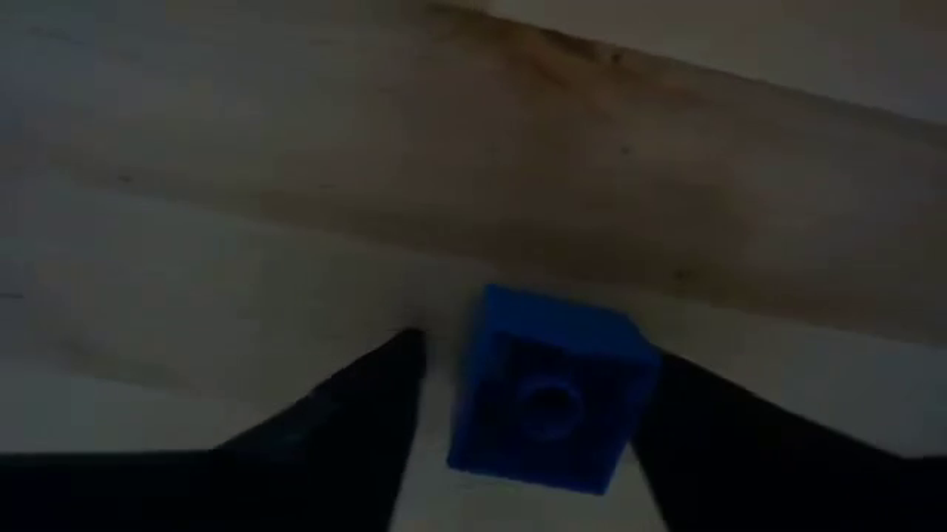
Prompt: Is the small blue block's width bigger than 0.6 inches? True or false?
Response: True

